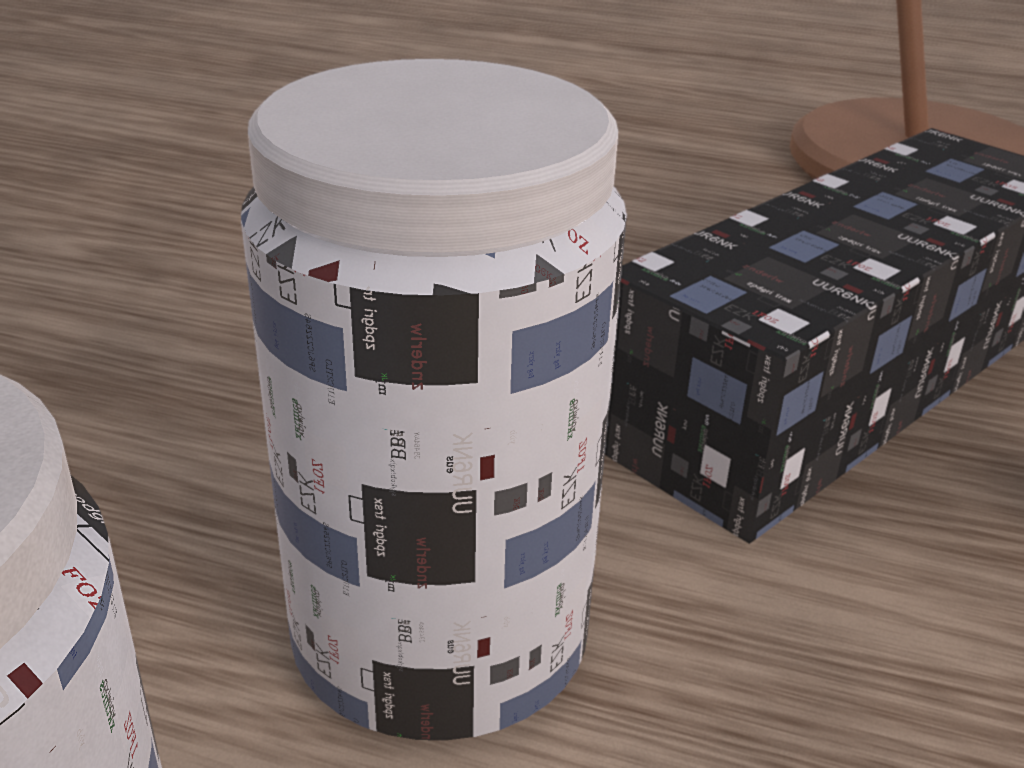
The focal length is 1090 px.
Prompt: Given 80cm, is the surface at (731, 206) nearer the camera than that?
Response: Yes.

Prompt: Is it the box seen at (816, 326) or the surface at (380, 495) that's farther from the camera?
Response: The box seen at (816, 326).

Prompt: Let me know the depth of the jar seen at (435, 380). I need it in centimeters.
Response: 20.8cm.

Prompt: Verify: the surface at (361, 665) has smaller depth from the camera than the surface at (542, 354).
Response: No.

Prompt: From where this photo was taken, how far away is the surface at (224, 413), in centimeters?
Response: 38.7cm.

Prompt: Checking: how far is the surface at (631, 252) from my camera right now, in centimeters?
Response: 50.3cm.

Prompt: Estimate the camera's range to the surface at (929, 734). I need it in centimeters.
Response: 27.8cm.

